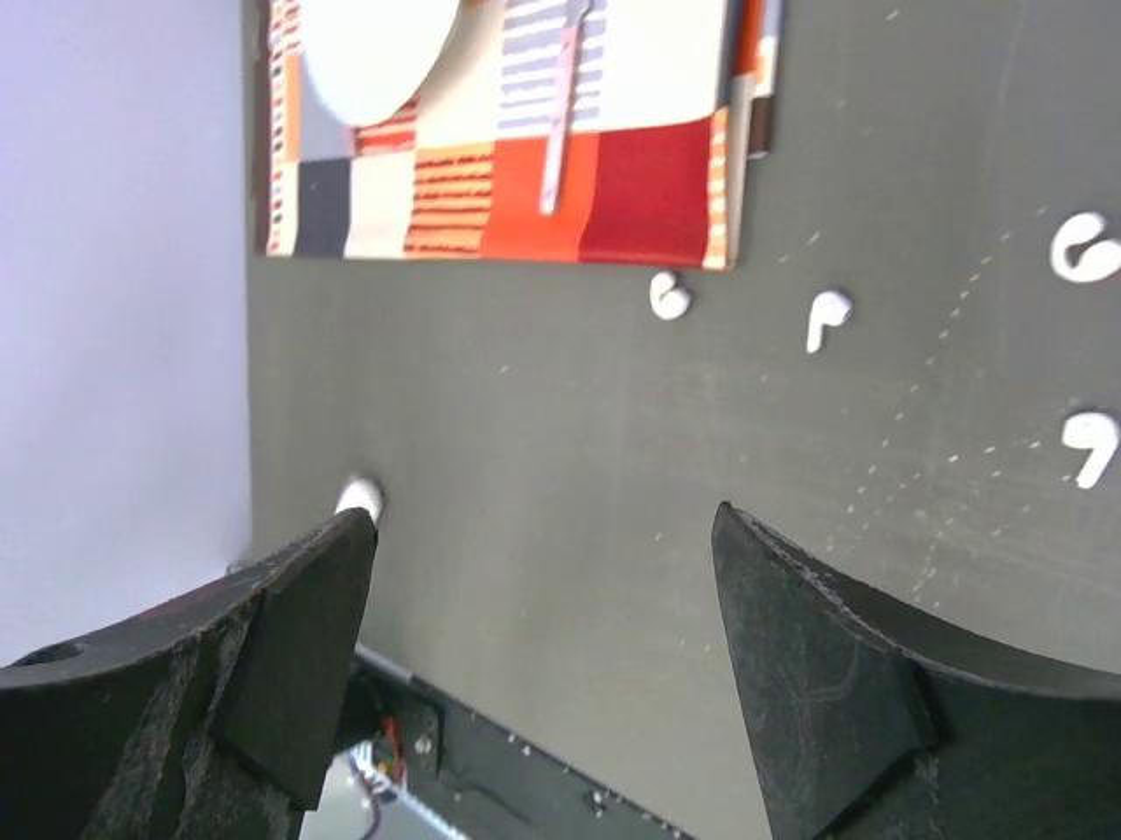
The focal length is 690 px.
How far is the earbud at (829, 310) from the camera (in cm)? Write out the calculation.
True span ≈ 2.6 cm
Edge pixels: (808, 333), (845, 294)
Apparent span = √((845 - 808)² + (333 - 294)²) = 54 px
Depth = focal length · true span / apparent span = 690 · 2.6 / 54 = 33.2 cm
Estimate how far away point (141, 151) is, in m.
0.70
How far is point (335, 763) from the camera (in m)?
0.71
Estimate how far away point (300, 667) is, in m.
0.10
